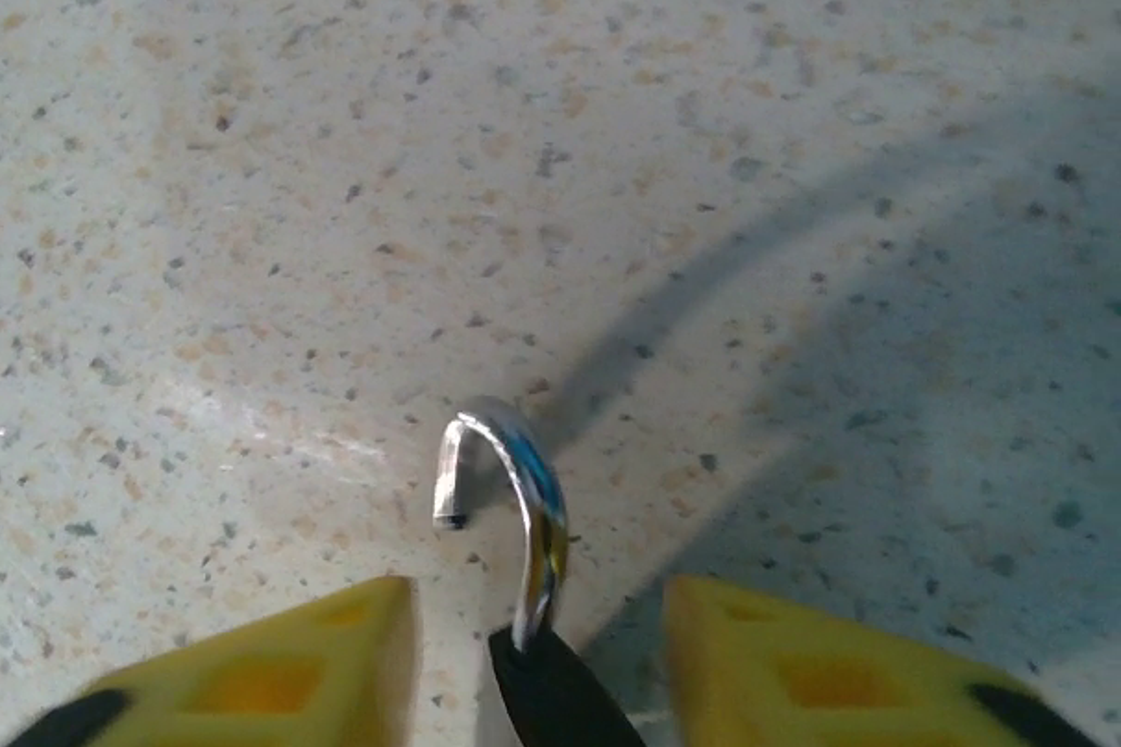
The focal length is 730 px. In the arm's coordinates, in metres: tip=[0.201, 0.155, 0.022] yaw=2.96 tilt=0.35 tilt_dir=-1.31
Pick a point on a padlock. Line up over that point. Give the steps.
Padlock: at (552, 723)
Where the gripper would land: (542, 612)
Offset right in the picture: about 0.002 m
Offset up in the picture: about -0.007 m
Picture right, in the arm's axes = (cos(yaw), sin(yaw)) = (cos(2.96), sin(2.96)) = (-0.984, 0.181)
Picture up, in the arm's axes = (-sin(yaw), cos(yaw)) = (-0.181, -0.984)
Move = offset right * picture right + offset up * picture up = 0.002 * (-0.984, 0.181) + (-0.007) * (-0.181, -0.984) = (-0.001, 0.007) m
New position = tip + move = (0.201, 0.155) + (-0.001, 0.007) = (0.200, 0.162) m
Length of the move = sqrt((-0.001)^2 + 0.007^2) = 0.007 m
Lined up already (within 0.02 m)? 0.007 < 0.02, so yes
